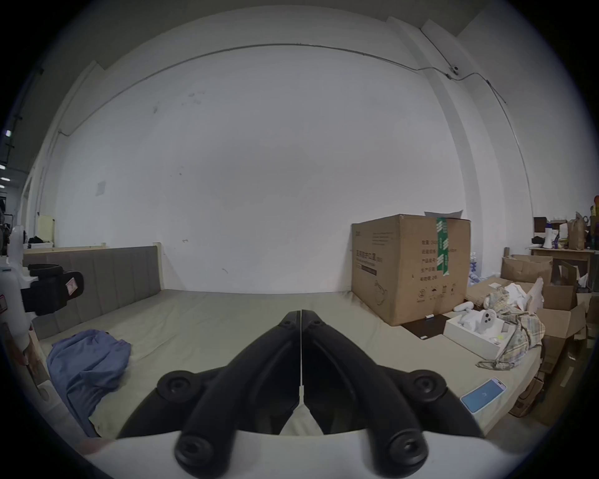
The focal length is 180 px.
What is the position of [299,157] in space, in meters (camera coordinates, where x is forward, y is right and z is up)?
(1.248, 0.005, 0.618)

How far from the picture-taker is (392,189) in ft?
4.26

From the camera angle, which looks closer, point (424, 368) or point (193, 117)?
point (424, 368)

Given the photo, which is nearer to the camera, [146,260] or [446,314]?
[446,314]

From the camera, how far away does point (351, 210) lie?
4.191 ft

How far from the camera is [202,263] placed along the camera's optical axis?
47.22 inches

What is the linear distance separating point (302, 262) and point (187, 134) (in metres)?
1.48

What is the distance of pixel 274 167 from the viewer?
1236mm

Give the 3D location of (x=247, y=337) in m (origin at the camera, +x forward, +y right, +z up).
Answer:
(0.610, -0.202, -0.386)

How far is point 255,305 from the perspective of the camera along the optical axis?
3.226 ft

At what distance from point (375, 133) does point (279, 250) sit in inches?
50.99

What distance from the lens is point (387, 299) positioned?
2.425ft

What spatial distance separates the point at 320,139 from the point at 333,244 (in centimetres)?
83.8

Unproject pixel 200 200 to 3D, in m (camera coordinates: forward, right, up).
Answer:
(1.195, -0.754, 0.302)

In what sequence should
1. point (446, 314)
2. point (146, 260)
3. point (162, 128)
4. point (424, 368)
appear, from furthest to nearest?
point (162, 128) > point (146, 260) > point (446, 314) > point (424, 368)

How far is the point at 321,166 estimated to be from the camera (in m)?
1.26

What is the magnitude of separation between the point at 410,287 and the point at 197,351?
0.88 meters

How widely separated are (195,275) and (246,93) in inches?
64.63

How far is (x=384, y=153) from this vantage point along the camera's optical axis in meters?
1.29

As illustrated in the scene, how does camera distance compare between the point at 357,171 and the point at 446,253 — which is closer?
the point at 446,253

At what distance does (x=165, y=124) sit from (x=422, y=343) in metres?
2.42

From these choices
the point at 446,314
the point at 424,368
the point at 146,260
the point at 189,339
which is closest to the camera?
the point at 424,368

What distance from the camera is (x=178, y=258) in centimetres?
118.3
